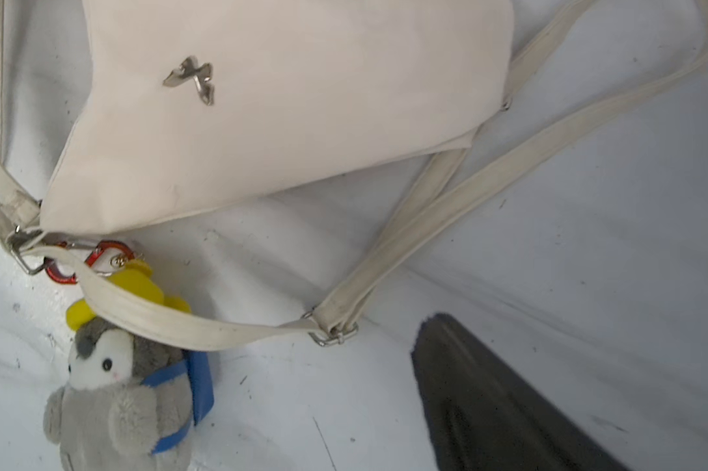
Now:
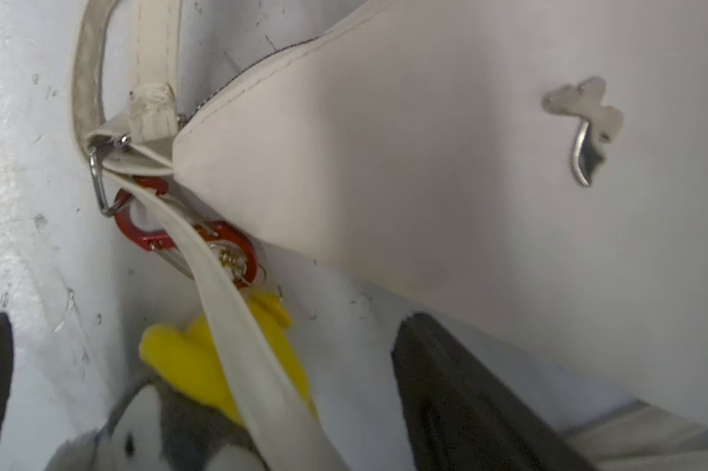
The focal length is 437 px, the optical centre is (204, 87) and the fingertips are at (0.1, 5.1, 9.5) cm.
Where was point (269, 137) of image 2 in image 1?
[85, 178]
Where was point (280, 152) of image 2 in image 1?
[94, 181]
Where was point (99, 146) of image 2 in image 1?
[13, 242]
